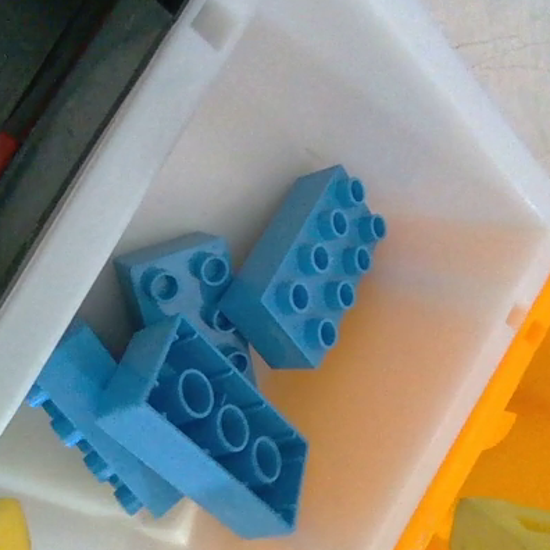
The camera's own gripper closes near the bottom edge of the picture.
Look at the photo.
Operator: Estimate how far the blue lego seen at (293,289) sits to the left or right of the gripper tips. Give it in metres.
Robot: Right: 0.017 metres
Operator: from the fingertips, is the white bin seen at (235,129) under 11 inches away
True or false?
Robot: True
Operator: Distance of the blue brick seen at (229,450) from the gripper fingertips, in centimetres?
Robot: 5.7 centimetres
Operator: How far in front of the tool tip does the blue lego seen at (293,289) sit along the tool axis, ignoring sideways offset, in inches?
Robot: 3.2 inches
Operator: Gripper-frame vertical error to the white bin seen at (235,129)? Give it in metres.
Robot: Up: 0.050 metres
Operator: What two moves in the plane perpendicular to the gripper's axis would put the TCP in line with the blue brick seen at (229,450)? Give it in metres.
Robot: Left: 0.002 metres / down: 0.025 metres
